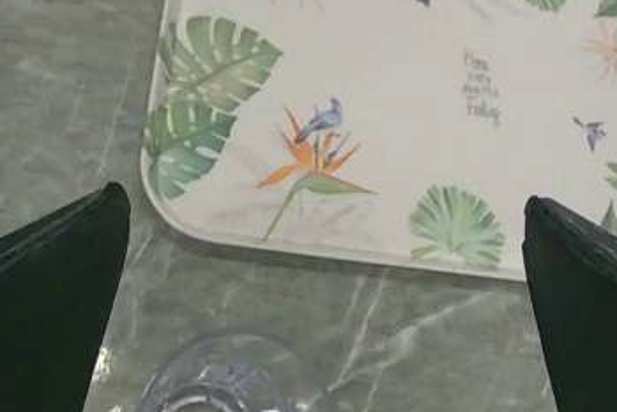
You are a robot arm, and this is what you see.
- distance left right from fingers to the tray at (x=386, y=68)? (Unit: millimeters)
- 27 millimeters to the right.
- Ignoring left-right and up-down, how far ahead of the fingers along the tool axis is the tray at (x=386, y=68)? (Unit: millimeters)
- ~264 millimeters.
